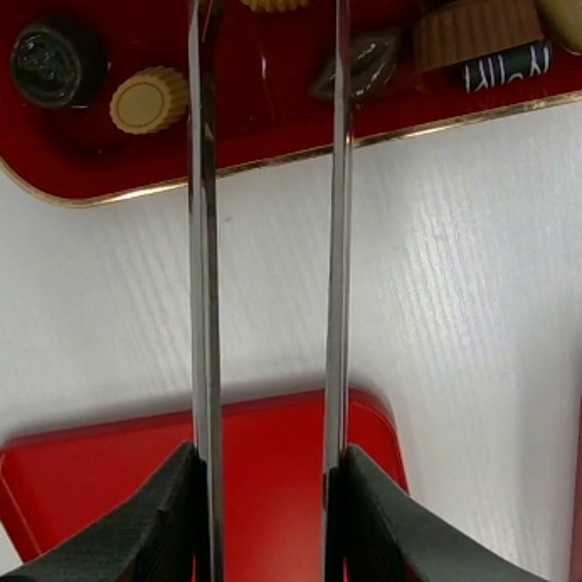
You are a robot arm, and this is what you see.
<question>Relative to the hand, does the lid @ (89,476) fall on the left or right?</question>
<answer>Left</answer>
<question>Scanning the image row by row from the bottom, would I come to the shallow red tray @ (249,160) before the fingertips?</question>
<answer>No</answer>
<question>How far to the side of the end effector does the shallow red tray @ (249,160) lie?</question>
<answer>Left: 0.7 cm</answer>
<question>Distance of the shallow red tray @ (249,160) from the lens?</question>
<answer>About 20.8 cm</answer>
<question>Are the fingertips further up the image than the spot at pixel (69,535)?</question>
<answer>Yes</answer>
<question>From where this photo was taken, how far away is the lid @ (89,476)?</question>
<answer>About 29.8 cm</answer>
